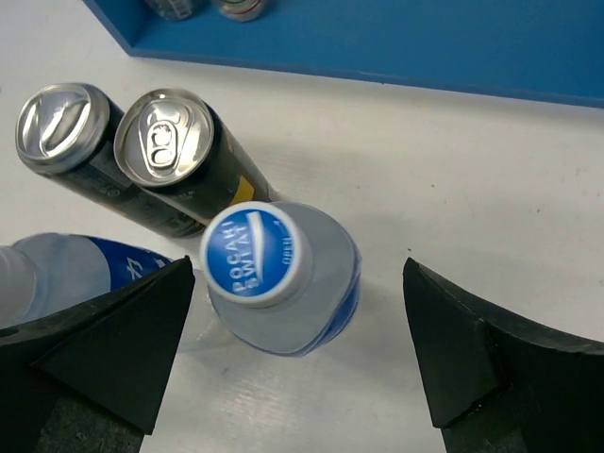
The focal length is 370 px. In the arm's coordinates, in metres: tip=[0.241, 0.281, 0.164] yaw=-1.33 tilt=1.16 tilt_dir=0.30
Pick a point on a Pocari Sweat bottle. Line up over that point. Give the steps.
Pocari Sweat bottle: at (281, 263)
Going straight down, the gripper lands at: (296, 270)
Error right in the picture ~ 0.006 m (as if seen from straight overhead; perspective puts the point's pixel left of the landing spot)
Error up in the picture ~ -0.007 m
Picture right, in the arm's axes = (cos(yaw), sin(yaw)) = (cos(-1.33), sin(-1.33)) = (0.238, -0.971)
Picture up, in the arm's axes = (-sin(yaw), cos(yaw)) = (0.971, 0.238)
Move = error right * picture right + error up * picture up = 0.006 * (0.238, -0.971) + (-0.007) * (0.971, 0.238) = (-0.005, -0.007) m
New position = tip + move = (0.241, 0.281) + (-0.005, -0.007) = (0.236, 0.274) m
Distance to move = sqrt((-0.005)**2 + (-0.007)**2) = 0.009 m
Lined up before moving (within 0.02 m)? 0.009 < 0.02, so yes
